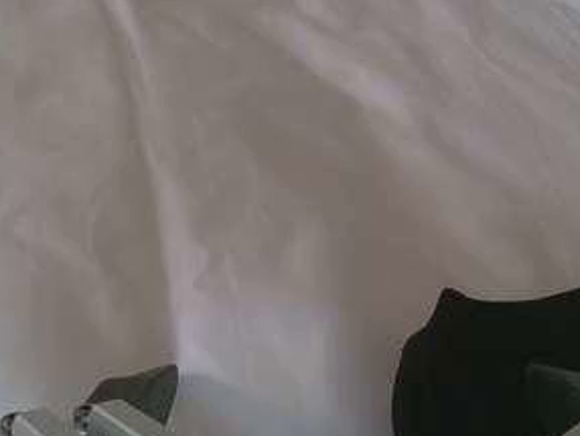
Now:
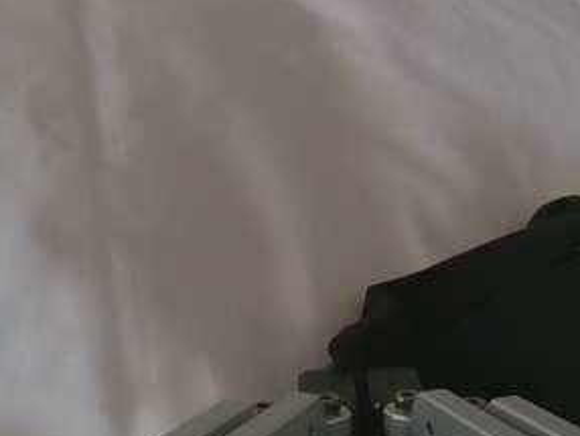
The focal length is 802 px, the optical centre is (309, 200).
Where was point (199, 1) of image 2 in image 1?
[243, 98]
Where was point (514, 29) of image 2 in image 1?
[540, 101]
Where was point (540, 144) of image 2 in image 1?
[579, 228]
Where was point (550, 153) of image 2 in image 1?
out of view
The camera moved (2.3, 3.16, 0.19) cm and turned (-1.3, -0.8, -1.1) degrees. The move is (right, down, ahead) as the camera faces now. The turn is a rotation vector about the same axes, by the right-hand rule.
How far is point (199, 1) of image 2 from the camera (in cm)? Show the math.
Same point in image 1: (243, 98)
Lens distortion: small
Corrected for the turn = (243, 98) rotated by (1.3, 0.8, 1.1) degrees = (256, 78)
Disparity in y = 78 − 1 = 77 px
Pixels from centre = 78 − 200 = -122 px
Depth = (focal length × move down − pixels from centre × move ahead) / disparity = (802 × 3.16 − (-122) × 0.19) / 77 = (2534.32 − (-23.18)) / 77 = 2557.5 / 77 = 33.2 cm
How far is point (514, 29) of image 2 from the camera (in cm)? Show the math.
Same point in image 1: (540, 101)
Lens distortion: small
Corrected for the turn = (540, 101) rotated by (1.3, 0.8, 1.1) degrees = (555, 87)
Disparity in y = 87 − 29 = 58 px
Pixels from centre = 87 − 200 = -113 px
Depth = (focal length × move down − pixels from centre × move ahead) / disparity = (802 × 3.16 − (-113) × 0.19) / 58 = (2534.32 − (-21.47)) / 58 = 2555.79 / 58 = 44.1 cm
